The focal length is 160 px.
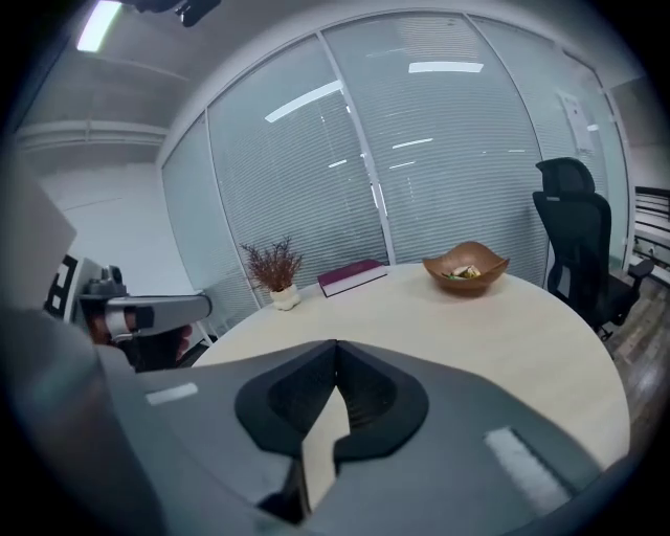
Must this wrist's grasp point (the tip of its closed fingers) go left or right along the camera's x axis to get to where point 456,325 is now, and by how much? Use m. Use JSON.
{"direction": "right", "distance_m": 0.255}

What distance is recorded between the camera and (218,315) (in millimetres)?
1516

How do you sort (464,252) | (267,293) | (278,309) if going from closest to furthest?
1. (464,252)
2. (278,309)
3. (267,293)

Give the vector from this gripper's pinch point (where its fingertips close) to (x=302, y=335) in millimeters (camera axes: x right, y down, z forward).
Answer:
(-88, 135, 291)

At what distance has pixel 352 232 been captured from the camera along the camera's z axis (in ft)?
2.828

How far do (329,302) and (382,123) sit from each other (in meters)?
0.893

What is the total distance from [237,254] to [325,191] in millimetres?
851

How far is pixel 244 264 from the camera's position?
1141mm

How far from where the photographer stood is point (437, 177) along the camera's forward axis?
25.53 inches

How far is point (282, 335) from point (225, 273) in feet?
3.896

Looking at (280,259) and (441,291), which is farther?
(280,259)

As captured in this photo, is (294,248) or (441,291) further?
(294,248)

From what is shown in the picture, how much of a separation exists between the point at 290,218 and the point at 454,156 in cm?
97.0

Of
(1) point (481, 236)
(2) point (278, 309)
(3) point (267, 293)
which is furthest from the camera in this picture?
(3) point (267, 293)

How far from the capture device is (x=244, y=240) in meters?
1.074

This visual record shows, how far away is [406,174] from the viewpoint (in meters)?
0.686

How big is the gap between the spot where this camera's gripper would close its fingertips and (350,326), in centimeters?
30.2

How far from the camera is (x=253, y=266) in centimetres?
52.5

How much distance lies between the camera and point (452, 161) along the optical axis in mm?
598

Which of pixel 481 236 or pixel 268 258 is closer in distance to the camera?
pixel 268 258

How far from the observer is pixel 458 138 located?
1.796ft

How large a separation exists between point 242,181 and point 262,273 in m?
0.841

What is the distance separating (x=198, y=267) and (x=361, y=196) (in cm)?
173.9

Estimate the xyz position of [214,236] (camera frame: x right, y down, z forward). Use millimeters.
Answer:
(-1060, -251, 1147)

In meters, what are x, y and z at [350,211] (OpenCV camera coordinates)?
(0.069, -0.289, 0.829)

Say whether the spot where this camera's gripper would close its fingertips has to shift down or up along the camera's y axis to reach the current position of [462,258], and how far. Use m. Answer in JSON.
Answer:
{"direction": "up", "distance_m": 0.077}

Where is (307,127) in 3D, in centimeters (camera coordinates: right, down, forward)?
(-17.2, -78.8, 72.5)
